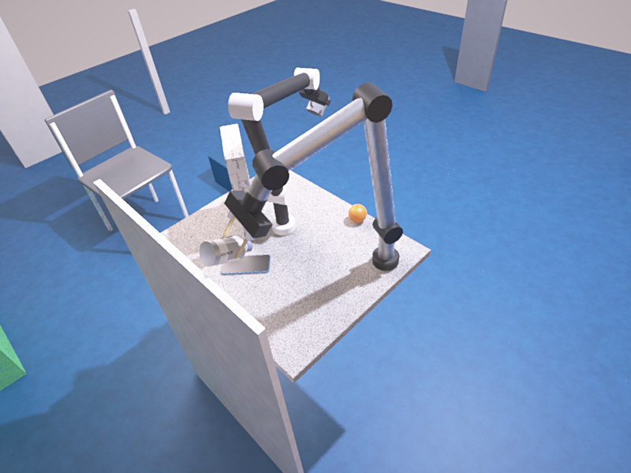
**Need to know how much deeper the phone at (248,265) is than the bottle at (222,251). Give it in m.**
approximately 0.38 m

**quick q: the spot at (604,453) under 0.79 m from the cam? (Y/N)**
N

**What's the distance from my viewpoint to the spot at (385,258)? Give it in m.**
approximately 1.36 m

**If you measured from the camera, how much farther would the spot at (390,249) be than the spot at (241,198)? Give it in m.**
approximately 0.29 m

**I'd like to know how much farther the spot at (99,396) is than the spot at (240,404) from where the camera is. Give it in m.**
approximately 0.47 m

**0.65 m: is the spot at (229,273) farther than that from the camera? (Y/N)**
Y

